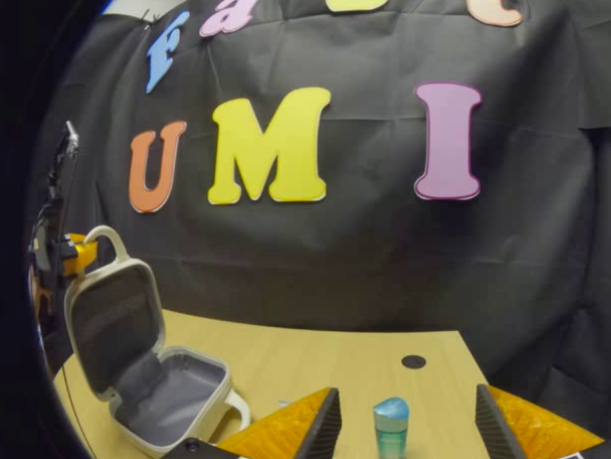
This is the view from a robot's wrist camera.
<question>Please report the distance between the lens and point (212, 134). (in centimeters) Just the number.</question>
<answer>90.0</answer>
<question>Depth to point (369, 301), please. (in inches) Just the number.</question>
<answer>32.8</answer>
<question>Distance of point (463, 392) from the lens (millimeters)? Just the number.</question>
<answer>531</answer>
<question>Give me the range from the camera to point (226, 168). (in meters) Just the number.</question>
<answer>0.887</answer>
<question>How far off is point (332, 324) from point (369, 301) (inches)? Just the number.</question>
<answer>5.1</answer>
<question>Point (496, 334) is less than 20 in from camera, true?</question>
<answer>nope</answer>
